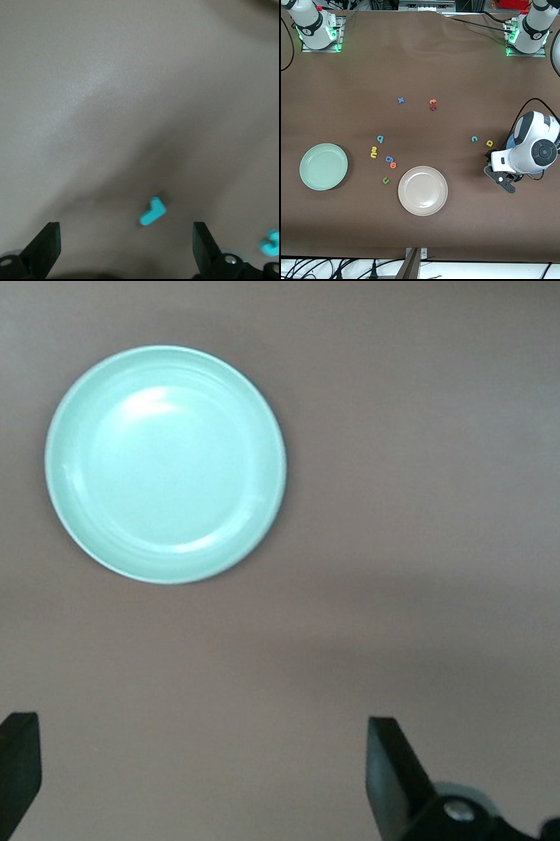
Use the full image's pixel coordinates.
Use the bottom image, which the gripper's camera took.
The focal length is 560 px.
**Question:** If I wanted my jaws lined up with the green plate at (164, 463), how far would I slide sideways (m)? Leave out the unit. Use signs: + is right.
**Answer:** -0.056

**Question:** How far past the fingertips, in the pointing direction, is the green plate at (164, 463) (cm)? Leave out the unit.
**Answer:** 33.3

